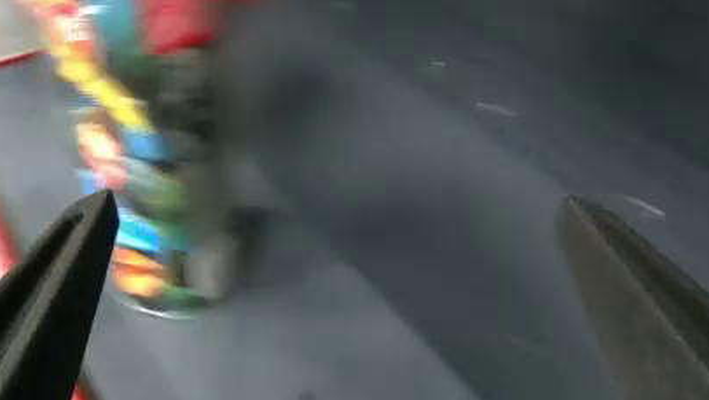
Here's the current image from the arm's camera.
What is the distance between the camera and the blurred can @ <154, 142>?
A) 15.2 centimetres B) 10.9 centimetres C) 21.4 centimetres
C) 21.4 centimetres

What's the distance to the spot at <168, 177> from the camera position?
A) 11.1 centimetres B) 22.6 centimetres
B) 22.6 centimetres

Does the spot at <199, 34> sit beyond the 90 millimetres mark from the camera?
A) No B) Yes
B) Yes

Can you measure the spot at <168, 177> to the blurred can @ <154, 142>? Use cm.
1.8 centimetres

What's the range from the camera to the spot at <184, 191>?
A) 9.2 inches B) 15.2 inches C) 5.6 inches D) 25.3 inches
A) 9.2 inches

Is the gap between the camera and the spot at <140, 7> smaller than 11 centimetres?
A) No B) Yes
A) No

